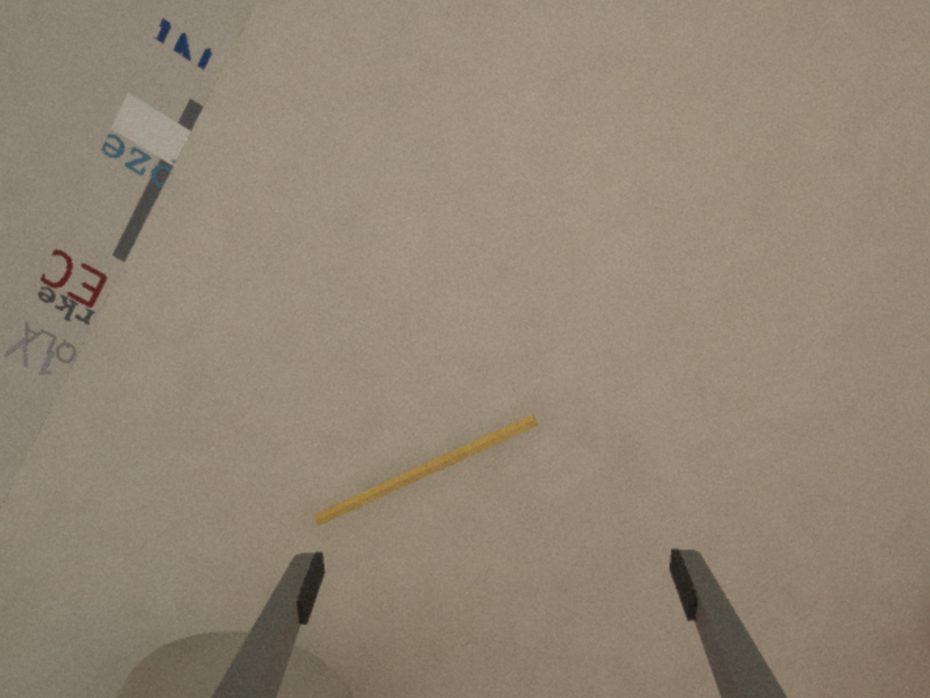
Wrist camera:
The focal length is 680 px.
For the tool tip to get to the surface at x=212, y=242, move it 74 millimetres to the left, 68 millimetres up and 41 millimetres forward.
For the tool tip to get to the surface at x=732, y=102, move it 59 millimetres to the right, 102 millimetres up and 45 millimetres forward.
For the tool tip to get to the surface at x=22, y=580, move it 148 millimetres to the left, 39 millimetres down and 40 millimetres forward.
The lateral shift required before the jaws line up with the driver bit is 21 millimetres to the left.
The approach-axis offset between the TCP and the driver bit is 40 millimetres.
